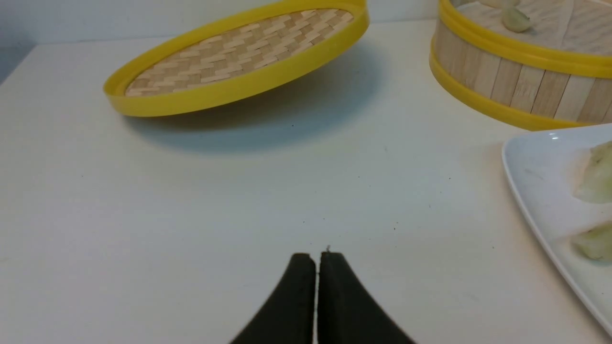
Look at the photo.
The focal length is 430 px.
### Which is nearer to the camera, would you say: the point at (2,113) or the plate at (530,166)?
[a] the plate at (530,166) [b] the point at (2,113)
[a] the plate at (530,166)

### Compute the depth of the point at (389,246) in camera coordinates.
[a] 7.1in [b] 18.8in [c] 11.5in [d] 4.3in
[c] 11.5in

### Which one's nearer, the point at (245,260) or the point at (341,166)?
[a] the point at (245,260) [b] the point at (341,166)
[a] the point at (245,260)

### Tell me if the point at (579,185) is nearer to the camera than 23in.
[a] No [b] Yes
[b] Yes

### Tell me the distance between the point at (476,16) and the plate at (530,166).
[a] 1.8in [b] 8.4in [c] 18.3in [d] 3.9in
[b] 8.4in

